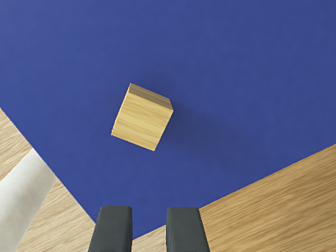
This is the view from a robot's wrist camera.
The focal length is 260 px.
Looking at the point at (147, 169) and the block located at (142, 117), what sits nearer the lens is the block located at (142, 117).
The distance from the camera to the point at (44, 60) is 166mm.
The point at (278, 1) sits 168mm from the camera.
